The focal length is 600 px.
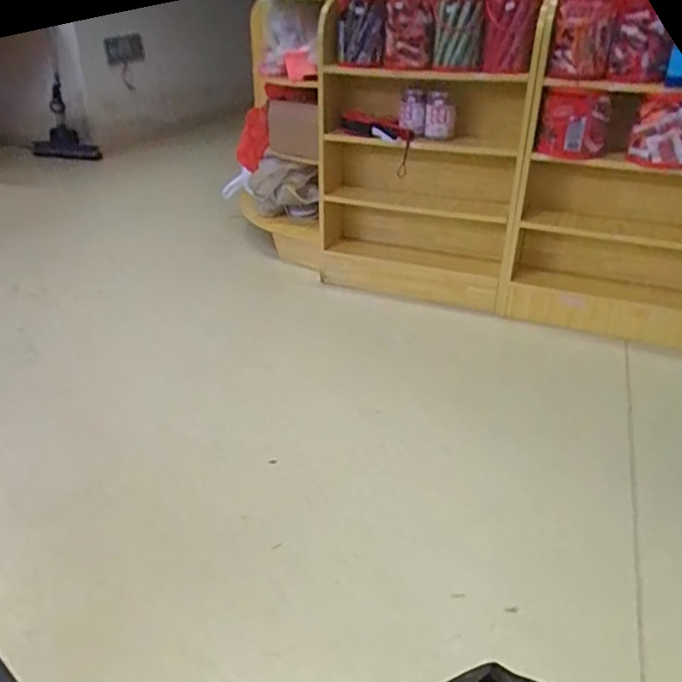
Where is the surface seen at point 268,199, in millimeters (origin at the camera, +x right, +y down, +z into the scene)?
(-295, -579, 2462)

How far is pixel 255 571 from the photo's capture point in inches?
39.50

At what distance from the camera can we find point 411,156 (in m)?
1.73

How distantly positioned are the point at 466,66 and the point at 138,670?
5.111ft

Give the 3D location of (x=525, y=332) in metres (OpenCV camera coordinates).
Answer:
(0.508, -0.022, 1.659)

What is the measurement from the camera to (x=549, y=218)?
1.67 m

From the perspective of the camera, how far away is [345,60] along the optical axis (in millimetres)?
1696

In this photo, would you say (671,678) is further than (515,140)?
No

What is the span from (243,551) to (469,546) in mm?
395

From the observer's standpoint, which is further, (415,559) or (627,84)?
(627,84)

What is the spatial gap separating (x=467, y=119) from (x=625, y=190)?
45.4cm

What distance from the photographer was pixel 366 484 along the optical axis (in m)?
1.21

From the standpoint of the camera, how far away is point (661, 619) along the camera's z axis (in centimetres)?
92.4

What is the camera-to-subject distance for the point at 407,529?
3.635 feet

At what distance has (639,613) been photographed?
36.67 inches

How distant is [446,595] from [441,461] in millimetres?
368

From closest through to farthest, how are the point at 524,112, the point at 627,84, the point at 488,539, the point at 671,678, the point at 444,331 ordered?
the point at 671,678 < the point at 488,539 < the point at 627,84 < the point at 524,112 < the point at 444,331

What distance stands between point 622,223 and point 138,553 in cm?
140.1

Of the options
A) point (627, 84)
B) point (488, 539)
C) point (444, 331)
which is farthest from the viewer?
point (444, 331)

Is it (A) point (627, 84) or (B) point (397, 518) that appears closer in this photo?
(B) point (397, 518)

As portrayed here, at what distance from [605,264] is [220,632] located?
1.34 meters

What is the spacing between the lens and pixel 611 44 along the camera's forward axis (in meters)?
1.41

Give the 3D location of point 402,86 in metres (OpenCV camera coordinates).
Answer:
(0.172, -0.718, 1.699)
